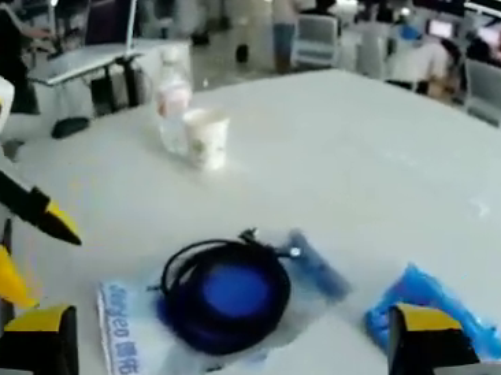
If the arm reached for the image centre instead of the blue packet at pixel (416, 288), which way would it need to shift to reach the blue packet at pixel (416, 288), left or right? -> Right.
Hit the blue packet at pixel (416, 288) sideways toward the nearest side edge of the frame. Which way is that, right or left? -> Right.
If a function returns true when its first argument is farther from the camera, does `check(the blue packet at pixel (416, 288), the paper cup)` return true? -> No.
If someone accidentally deleted half the image and the bottle at pixel (173, 93) vanished, which half went, left or right? -> Left.
Suppose the planner flips the frame vertically. Which side, right or left, holds the bottle at pixel (173, 93)? -> Left.
Discarding the one that sits lower in the picture, which of the blue packet at pixel (416, 288) or the paper cup is kept? -> The paper cup.
